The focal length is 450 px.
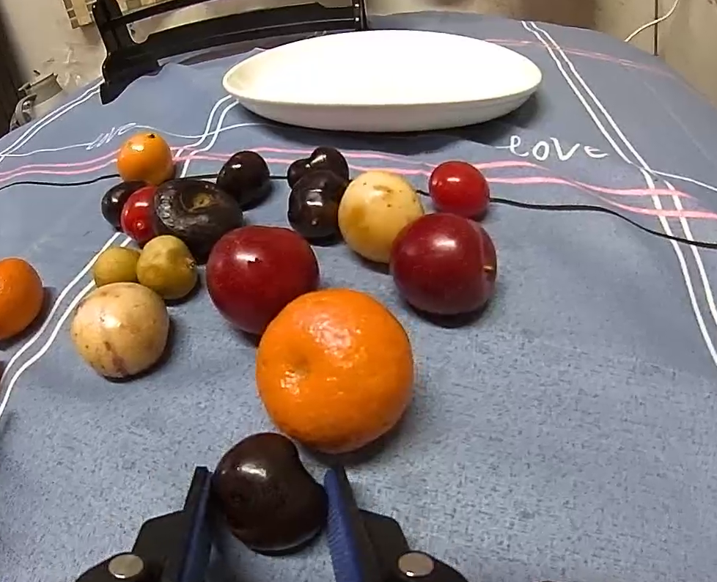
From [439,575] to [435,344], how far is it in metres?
0.096

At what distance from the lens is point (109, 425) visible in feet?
0.451

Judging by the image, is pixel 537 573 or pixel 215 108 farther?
pixel 215 108

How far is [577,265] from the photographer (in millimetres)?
185

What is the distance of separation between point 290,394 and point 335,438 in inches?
0.65

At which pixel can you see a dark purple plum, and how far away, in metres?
(267, 490), 0.099 metres

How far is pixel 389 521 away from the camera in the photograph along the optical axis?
87 millimetres

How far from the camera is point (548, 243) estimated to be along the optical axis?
0.644 ft

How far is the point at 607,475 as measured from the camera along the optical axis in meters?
0.116

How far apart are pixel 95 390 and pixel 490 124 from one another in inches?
11.38

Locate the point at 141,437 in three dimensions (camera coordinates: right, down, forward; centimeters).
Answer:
(-7.3, 4.9, 13.4)

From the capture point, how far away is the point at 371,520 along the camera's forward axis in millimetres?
87

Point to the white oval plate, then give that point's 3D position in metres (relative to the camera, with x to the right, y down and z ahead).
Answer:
(382, 79), at (0.028, -0.189, 0.372)

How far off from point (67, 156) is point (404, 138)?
31.0cm

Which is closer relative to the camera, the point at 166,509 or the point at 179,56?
the point at 166,509

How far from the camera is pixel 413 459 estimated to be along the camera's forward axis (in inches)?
4.98

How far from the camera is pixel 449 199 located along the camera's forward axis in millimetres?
206

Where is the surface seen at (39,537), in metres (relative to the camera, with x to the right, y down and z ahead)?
(-0.102, 0.078, 0.103)
